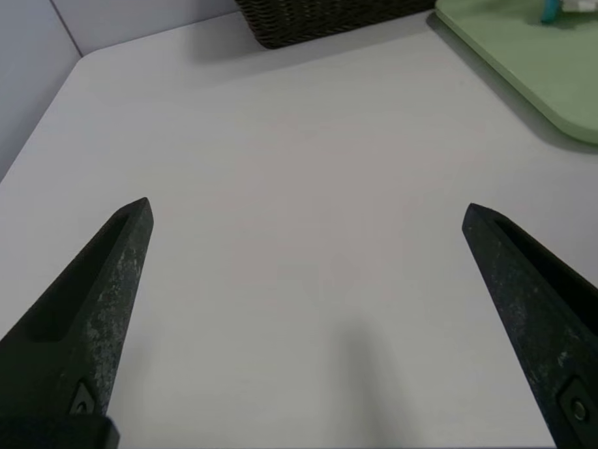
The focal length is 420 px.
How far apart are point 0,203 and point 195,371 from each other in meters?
0.266

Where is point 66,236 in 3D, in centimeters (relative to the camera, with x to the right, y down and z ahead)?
(-16.6, 0.9, 29.1)

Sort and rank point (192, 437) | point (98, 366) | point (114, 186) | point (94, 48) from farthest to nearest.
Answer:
point (94, 48), point (114, 186), point (192, 437), point (98, 366)

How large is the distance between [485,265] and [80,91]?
1.675 ft

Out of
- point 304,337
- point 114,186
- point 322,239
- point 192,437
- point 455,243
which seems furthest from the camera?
point 114,186

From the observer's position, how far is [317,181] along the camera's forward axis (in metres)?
0.278

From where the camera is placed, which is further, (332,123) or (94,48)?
(94,48)

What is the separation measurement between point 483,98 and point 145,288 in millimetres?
265

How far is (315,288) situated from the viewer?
0.218 metres

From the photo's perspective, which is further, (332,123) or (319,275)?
(332,123)

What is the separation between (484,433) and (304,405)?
0.069 metres

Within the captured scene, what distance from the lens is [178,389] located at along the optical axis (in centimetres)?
19.2

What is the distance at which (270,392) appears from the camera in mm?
183

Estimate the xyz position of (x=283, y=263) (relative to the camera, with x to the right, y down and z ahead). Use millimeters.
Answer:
(-9, 22, 234)

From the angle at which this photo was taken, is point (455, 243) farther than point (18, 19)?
No

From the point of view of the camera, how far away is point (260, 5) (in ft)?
1.318

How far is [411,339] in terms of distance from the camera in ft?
0.620

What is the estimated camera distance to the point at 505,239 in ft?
0.342

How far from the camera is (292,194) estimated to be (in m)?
0.275

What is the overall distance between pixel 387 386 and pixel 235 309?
0.280 ft

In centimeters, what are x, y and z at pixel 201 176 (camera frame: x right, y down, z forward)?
(-7.3, -3.6, 31.0)

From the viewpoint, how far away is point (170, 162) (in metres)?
0.332

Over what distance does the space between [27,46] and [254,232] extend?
16.59 inches
